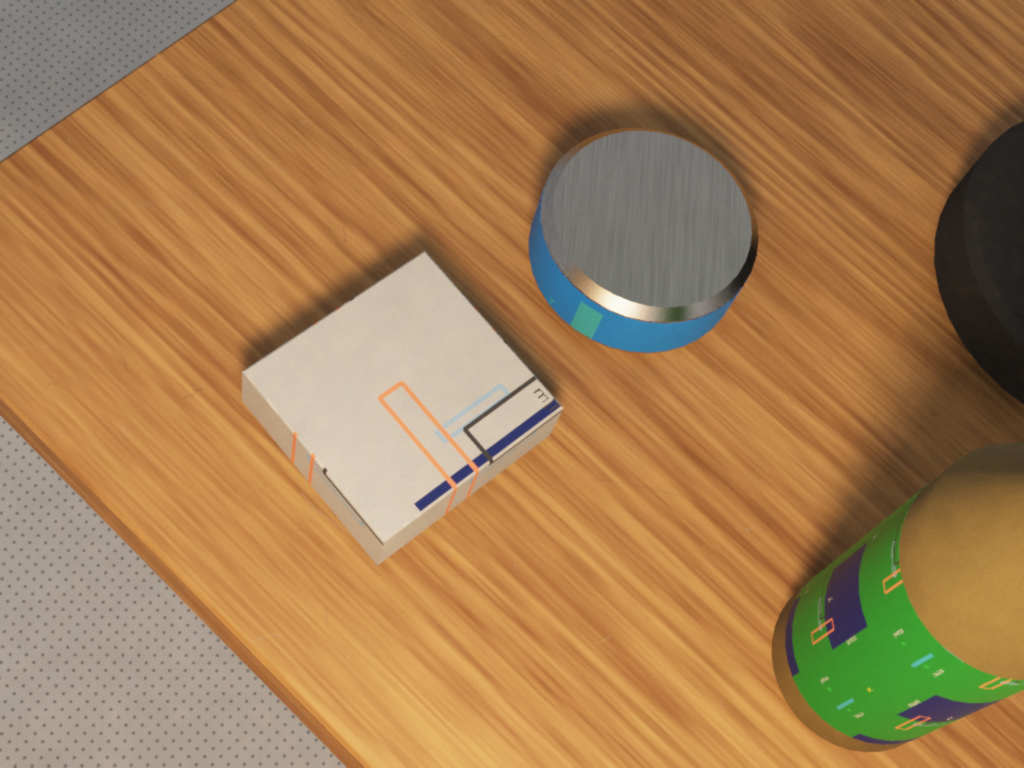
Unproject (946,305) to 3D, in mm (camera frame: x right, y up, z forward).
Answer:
(176, 32, 591)

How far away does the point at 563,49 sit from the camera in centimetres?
61.9

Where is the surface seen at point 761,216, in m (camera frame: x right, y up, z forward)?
(0.103, 0.069, 0.601)

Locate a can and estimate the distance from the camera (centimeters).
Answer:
(642, 240), 54.5 centimeters

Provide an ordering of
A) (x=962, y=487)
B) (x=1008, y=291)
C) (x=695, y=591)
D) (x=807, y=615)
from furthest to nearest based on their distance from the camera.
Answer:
(x=1008, y=291), (x=695, y=591), (x=807, y=615), (x=962, y=487)

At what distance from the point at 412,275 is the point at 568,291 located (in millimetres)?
59

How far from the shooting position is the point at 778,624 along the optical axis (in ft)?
1.720

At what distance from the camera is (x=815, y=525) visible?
1.796 ft

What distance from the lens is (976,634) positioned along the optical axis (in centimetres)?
39.7

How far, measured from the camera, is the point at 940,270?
595 mm

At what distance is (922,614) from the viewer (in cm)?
41.3

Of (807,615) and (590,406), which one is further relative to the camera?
(590,406)

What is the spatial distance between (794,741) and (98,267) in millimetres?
305

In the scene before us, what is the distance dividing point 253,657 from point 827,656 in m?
0.193

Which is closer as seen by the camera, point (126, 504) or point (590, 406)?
point (126, 504)

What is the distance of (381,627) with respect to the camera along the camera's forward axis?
0.504 metres

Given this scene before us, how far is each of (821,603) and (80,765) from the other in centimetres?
77.7

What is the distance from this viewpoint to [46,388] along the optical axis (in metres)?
0.519
